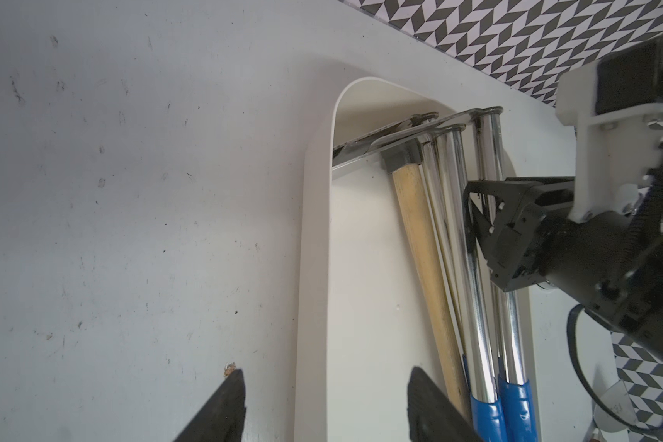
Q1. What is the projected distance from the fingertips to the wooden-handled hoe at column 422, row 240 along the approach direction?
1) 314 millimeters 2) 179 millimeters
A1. 2

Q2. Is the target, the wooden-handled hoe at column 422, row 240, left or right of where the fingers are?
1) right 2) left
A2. 1

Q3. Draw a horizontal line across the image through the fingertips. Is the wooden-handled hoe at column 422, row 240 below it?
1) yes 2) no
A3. 2

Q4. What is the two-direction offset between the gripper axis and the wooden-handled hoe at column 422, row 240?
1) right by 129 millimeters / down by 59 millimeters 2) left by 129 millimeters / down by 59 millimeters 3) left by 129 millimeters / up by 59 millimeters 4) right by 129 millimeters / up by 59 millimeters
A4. 1

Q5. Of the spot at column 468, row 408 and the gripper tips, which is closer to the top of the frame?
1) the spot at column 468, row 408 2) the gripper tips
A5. 2

